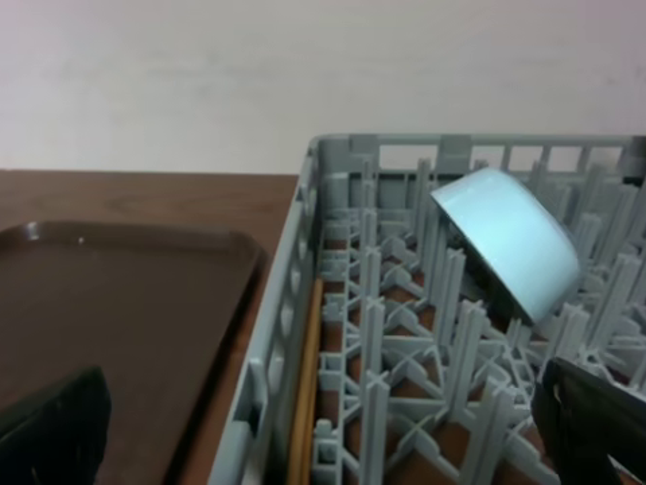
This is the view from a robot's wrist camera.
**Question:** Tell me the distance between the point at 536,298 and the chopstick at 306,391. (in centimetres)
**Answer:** 15.8 cm

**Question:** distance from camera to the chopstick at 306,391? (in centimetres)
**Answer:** 27.7 cm

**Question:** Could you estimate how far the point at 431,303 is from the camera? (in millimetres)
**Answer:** 376 mm

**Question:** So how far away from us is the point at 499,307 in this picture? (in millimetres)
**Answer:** 365 mm

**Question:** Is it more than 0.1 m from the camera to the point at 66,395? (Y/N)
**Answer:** N

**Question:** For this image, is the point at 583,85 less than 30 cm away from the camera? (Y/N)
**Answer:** N

